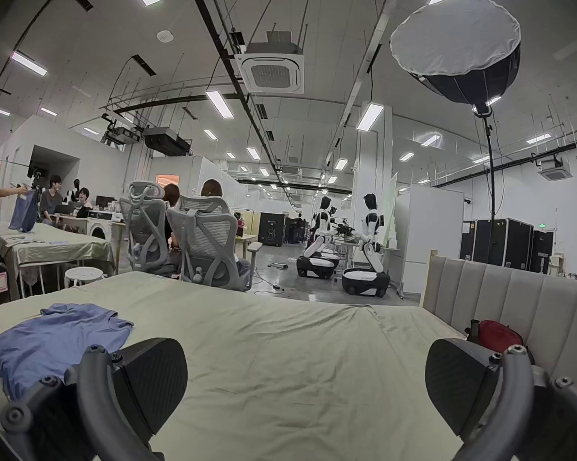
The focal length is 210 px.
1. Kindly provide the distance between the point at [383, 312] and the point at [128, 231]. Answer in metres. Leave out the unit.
1.97
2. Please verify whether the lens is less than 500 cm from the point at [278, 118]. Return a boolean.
false
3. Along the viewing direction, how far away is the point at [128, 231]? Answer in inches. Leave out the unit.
59
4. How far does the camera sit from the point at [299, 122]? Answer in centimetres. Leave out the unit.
734
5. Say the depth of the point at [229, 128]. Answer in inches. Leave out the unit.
310
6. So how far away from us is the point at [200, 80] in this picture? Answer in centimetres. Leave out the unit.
499
